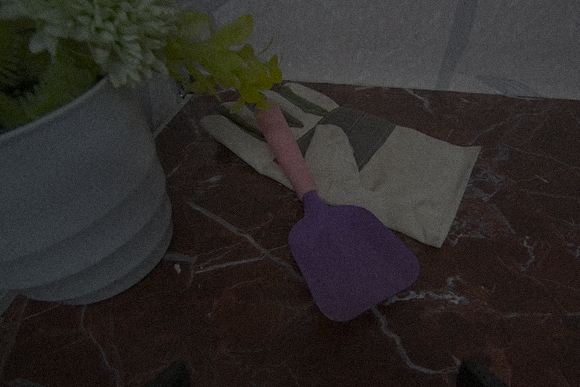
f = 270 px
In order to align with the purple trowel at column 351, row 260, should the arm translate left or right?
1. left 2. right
2
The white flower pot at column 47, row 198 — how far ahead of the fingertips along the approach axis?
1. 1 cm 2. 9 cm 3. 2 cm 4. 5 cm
4
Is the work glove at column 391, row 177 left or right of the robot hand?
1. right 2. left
1
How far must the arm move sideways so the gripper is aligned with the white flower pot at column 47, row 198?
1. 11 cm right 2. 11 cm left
2
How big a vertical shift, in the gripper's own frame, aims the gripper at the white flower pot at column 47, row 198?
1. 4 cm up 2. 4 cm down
1
